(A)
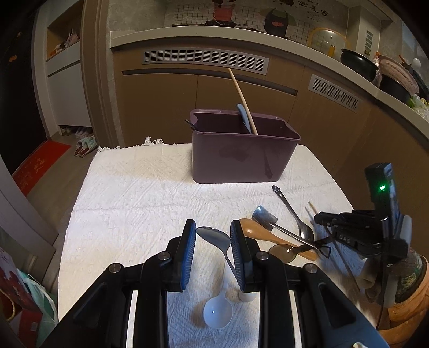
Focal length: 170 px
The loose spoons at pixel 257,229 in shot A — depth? 0.236 meters
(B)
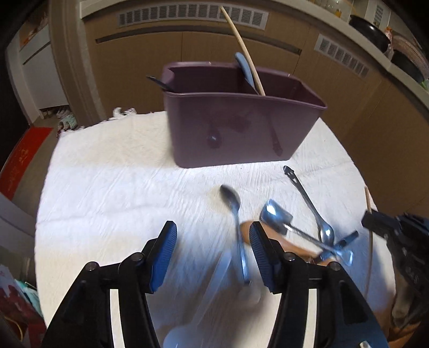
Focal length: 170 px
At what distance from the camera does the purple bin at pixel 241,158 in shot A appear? 0.268 meters
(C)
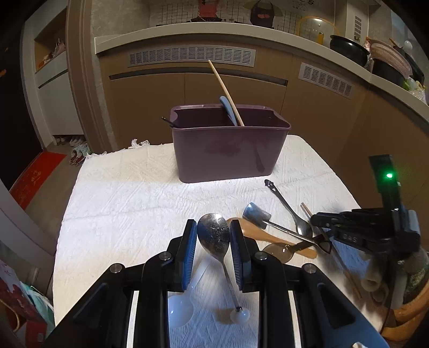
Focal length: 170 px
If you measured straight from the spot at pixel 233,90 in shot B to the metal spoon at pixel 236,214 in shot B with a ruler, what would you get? 0.158 meters
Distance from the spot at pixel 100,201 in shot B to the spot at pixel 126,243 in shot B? 0.066 meters
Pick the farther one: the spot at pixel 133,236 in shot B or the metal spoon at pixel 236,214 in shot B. the metal spoon at pixel 236,214 in shot B
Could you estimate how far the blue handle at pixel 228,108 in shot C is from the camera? 0.265 meters
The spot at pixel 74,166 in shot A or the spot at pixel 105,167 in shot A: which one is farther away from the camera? the spot at pixel 74,166 in shot A
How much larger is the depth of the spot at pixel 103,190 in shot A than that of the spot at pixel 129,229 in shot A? 0.041 meters
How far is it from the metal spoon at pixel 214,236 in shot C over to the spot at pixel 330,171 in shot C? 0.368 meters
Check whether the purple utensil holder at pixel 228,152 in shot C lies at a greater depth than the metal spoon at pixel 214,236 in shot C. yes
